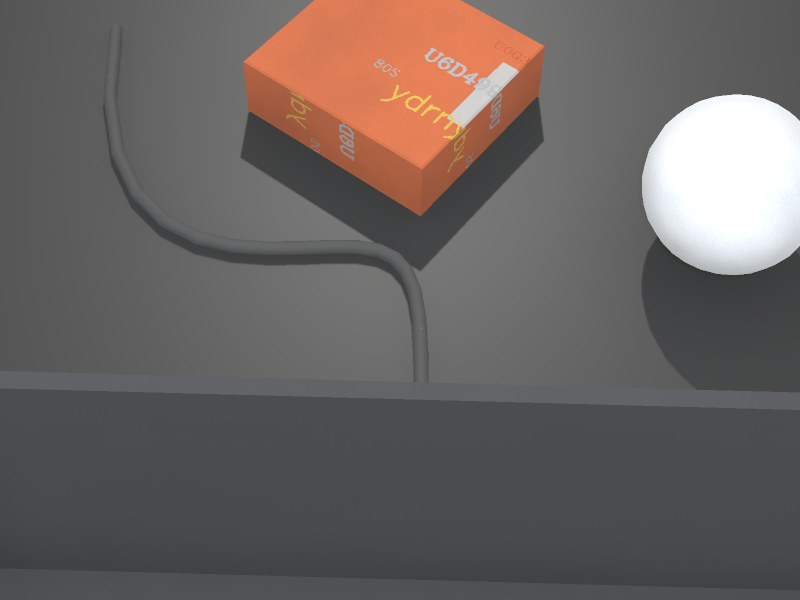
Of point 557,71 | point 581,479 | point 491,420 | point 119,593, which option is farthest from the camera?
point 557,71

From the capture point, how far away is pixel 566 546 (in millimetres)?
468

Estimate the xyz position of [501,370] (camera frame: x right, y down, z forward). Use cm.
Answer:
(3.7, 2.6, 54.2)

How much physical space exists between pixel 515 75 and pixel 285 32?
9.4cm

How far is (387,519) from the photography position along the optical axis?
456mm

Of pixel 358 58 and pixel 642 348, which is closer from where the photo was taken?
pixel 642 348

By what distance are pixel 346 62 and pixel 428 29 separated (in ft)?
0.123

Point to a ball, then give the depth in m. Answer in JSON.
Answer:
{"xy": [726, 184], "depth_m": 0.518}

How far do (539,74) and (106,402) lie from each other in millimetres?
274

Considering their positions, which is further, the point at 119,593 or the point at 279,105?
the point at 279,105

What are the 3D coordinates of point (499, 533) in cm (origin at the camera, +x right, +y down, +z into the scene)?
(3.1, 7.3, 46.2)

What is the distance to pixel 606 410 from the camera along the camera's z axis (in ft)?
1.306

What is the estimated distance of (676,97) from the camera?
0.620m

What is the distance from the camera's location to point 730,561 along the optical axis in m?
0.474

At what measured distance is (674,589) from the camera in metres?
0.491

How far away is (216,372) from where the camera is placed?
0.541 metres

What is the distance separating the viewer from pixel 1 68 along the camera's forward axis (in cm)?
62.4

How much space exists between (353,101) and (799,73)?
19.6 centimetres
